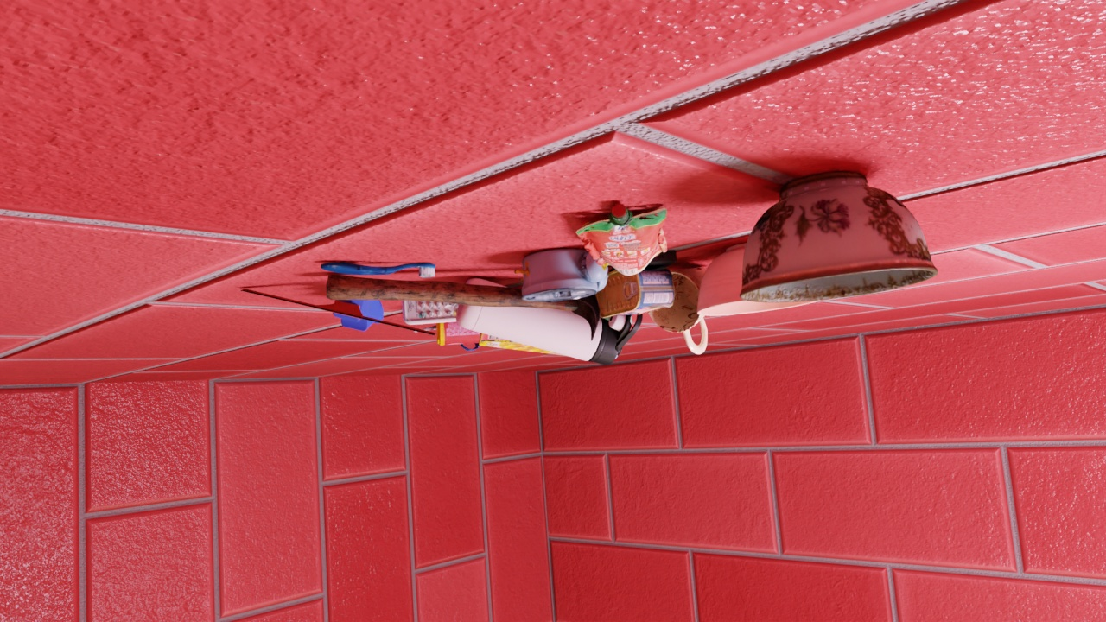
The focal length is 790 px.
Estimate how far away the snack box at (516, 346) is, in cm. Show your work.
Edges: (478, 344), (553, 353)
Physical size ≈ 10.9 cm
Apparent size = sqrt((553 - 478)^2 + (353 - 344)^2) = 76 px
Depth = focal length * physical size / apparent size = 790 * 10.9 / 76 = 113.3 cm
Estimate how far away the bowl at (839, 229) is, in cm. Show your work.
Edges: (741, 296), (934, 264)
Physical size ≈ 17.0 cm
Apparent size = sqrt((934 - 741)^2 + (296 - 264)^2) = 196 px
Depth = focal length * physical size / apparent size = 790 * 17.0 / 196 = 68.5 cm
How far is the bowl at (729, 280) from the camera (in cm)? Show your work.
Edges: (700, 315), (808, 302)
Physical size ≈ 13.2 cm
Apparent size = sqrt((808 - 700)^2 + (315 - 302)^2) = 109 px
Depth = focal length * physical size / apparent size = 790 * 13.2 / 109 = 95.7 cm
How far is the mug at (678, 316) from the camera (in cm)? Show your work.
Edges: (686, 267), (693, 354)
Physical size ≈ 11.7 cm
Apparent size = sqrt((693 - 686)^2 + (354 - 267)^2) = 87 px
Depth = focal length * physical size / apparent size = 790 * 11.7 / 87 = 106.2 cm
